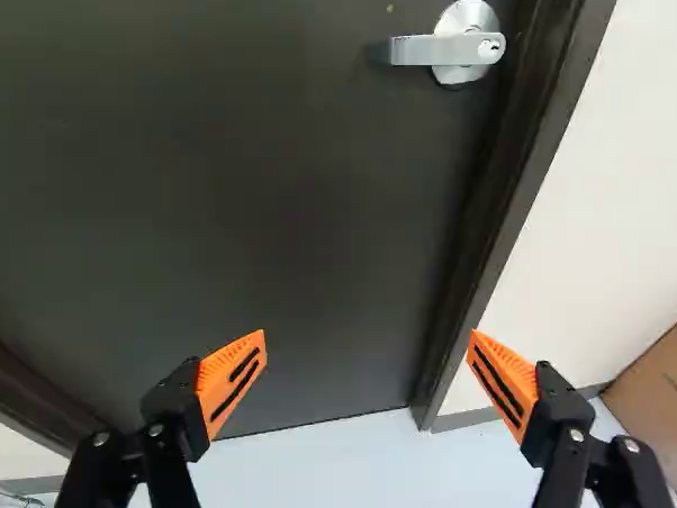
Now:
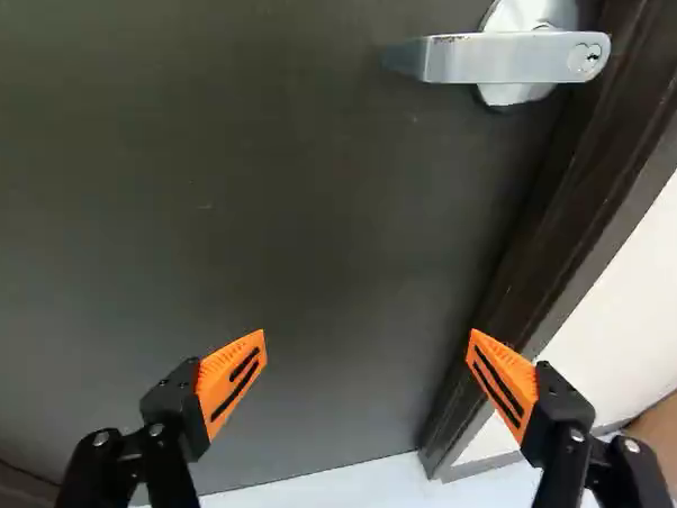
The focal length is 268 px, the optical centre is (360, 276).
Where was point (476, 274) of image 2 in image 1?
[447, 222]
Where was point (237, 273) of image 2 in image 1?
[266, 210]
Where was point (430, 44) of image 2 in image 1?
[393, 41]
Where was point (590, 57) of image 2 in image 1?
[493, 48]
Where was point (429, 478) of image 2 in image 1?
[419, 428]
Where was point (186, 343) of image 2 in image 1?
[222, 271]
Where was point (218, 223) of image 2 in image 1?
[255, 167]
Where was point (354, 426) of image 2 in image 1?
[353, 371]
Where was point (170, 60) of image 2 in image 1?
[235, 51]
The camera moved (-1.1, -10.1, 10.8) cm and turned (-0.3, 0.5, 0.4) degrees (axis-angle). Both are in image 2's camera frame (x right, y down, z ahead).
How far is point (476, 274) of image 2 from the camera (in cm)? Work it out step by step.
Match in image 1: (447, 222)
Lens distortion: small
Without the rotation = (447, 222) rotated by (0.3, -0.5, -0.4) degrees = (444, 220)
Disparity in y = 220 - 274 = -54 px
Pixels from centre = 220 - 276 = -56 px
Depth = (focal length · move down - pixels from centre · move ahead) / disparity = (268 · (-10.1) - (-56) · 10.8) / (-54) = (-2706.8 - (-604.8)) / (-54) = -2102 / (-54) = 38.9 cm
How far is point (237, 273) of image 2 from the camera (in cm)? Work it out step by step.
Match in image 1: (266, 210)
Lens distortion: small
Without the rotation = (266, 210) rotated by (0.3, -0.5, -0.4) degrees = (263, 209)
Disparity in y = 209 - 273 = -64 px
Pixels from centre = 209 - 276 = -67 px
Depth = (focal length · move down - pixels from centre · move ahead) / disparity = (268 · (-10.1) - (-67) · 10.8) / (-64) = (-2706.8 - (-723.6)) / (-64) = -1983.2 / (-64) = 31.0 cm
